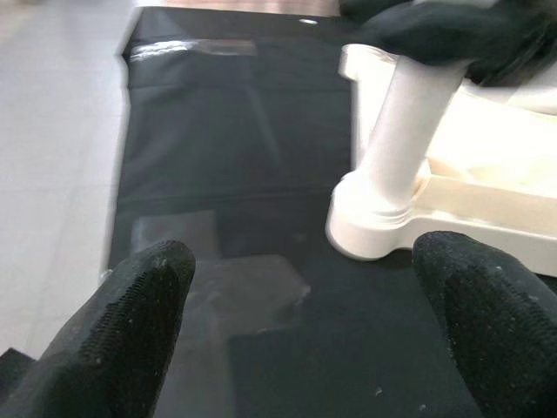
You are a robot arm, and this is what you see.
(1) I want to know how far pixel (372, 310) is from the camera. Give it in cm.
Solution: ~24.1 centimeters
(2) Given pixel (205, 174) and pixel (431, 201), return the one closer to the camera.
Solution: pixel (431, 201)
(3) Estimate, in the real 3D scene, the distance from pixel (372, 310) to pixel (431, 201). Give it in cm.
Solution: ~9.3 centimeters
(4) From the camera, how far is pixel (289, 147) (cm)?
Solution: ~37.4 centimeters
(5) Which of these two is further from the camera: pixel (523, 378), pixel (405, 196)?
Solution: pixel (405, 196)
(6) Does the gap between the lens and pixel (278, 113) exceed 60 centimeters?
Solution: no
